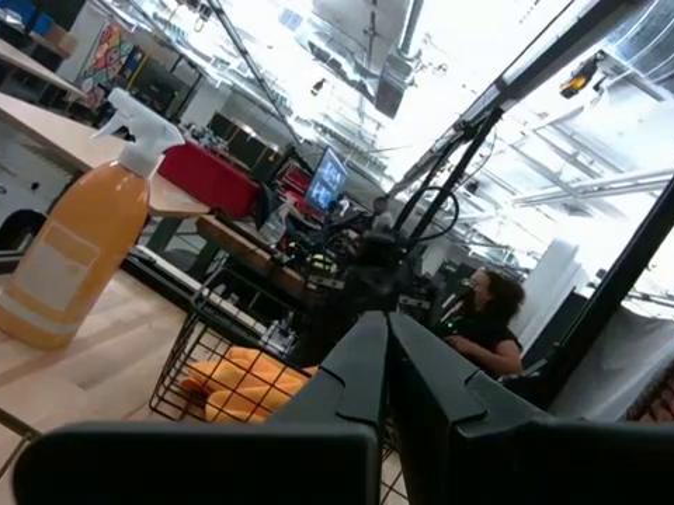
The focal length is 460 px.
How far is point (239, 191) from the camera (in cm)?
231.8
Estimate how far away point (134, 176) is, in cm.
45.8
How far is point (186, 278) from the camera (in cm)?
91.4
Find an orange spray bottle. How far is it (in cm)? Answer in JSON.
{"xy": [84, 240], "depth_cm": 43.8}
